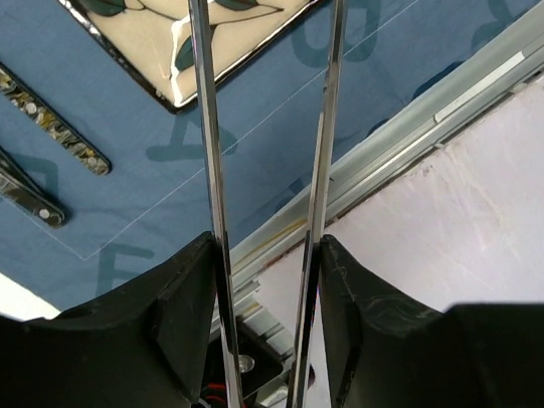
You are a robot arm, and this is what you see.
How much distance separates the camera from pixel (157, 104)? (Unit: inches)
approx. 10.0 in
Estimate depth: pixel (360, 313). (Unit: inches)
approx. 2.9 in
Is pixel (289, 246) or pixel (41, 17) the nearer one?
pixel (41, 17)
Pixel (349, 259): less than 6 in from camera? Write 1 for yes and 0 for no.
1
